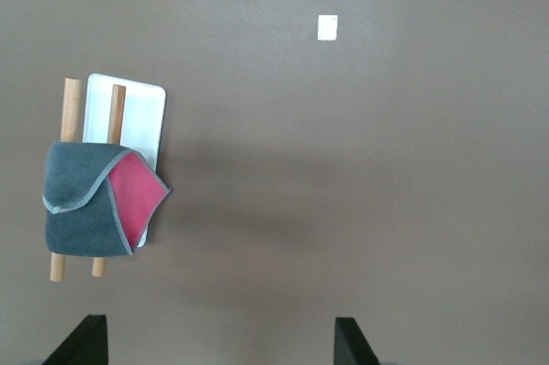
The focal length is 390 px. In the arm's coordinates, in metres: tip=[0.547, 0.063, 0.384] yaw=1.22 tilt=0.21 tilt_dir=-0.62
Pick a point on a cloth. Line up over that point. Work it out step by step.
Cloth: pixel (86, 209)
Where the gripper would land: (254, 143)
Gap right in the image ~ -0.183 m
Gap up in the image ~ -0.046 m
Image right, in the arm's axes = (cos(yaw), sin(yaw)) = (cos(1.22), sin(1.22)) = (0.344, 0.939)
Image up, in the arm's axes = (-sin(yaw), cos(yaw)) = (-0.939, 0.344)
Move = gap right * image right + gap up * image up = -0.183 * (0.344, 0.939) + (-0.046) * (-0.939, 0.344) = (-0.020, -0.188) m
Target = tip + move = (0.547, 0.063) + (-0.020, -0.188) = (0.527, -0.125) m
Length of the move = sqrt((-0.020)**2 + (-0.188)**2) = 0.189 m
Lined up to begin with (within 0.02 m)? 0.189 >= 0.02, so no
